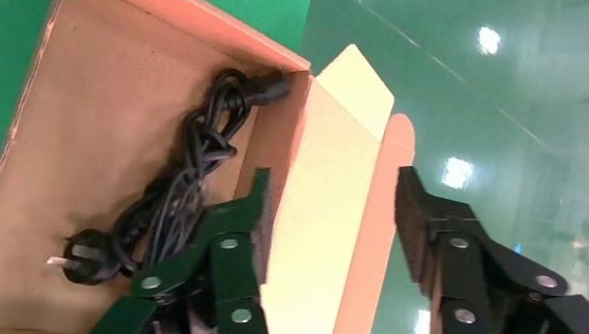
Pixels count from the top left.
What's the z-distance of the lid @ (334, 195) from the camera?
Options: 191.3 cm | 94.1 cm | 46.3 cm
46.3 cm

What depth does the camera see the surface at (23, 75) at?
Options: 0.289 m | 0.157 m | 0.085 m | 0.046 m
0.289 m

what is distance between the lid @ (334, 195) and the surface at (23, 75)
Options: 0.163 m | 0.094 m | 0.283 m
0.283 m

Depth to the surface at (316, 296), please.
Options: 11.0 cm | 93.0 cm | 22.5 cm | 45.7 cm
45.7 cm

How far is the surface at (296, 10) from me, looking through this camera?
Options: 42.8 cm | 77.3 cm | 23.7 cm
42.8 cm

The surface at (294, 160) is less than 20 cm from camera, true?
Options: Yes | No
No

